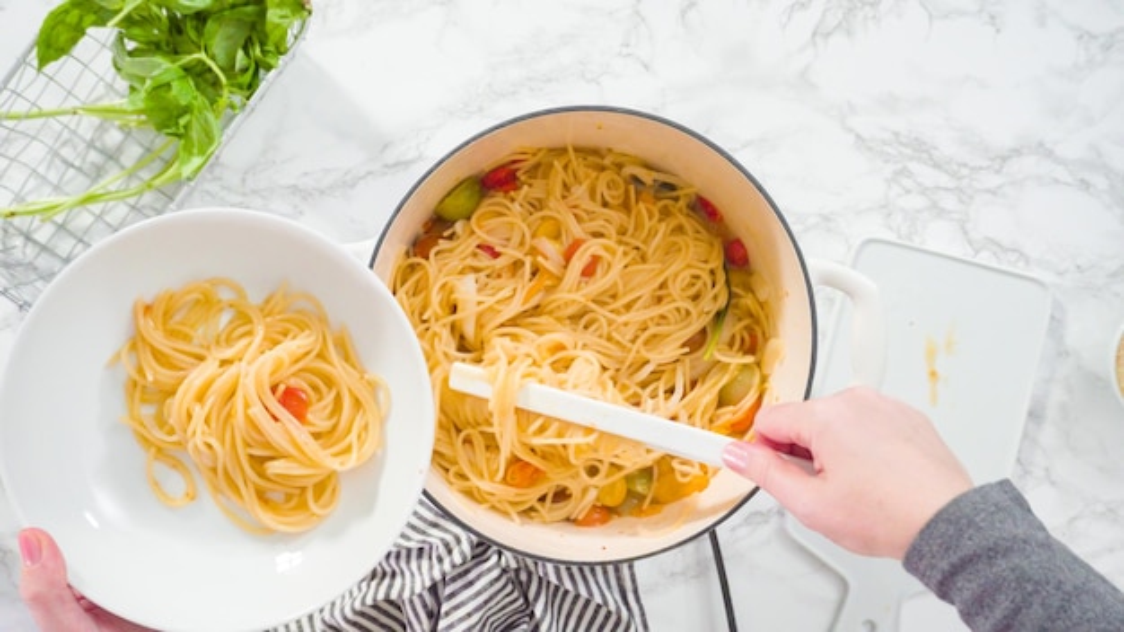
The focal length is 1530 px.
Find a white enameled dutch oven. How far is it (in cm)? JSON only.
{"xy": [763, 254], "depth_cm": 93.7}
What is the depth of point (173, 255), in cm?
83.6
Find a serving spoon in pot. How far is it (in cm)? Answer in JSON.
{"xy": [600, 417], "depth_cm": 88.0}
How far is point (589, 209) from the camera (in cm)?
96.7
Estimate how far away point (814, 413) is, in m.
0.814
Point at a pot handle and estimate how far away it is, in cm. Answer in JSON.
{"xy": [860, 318], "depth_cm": 86.5}
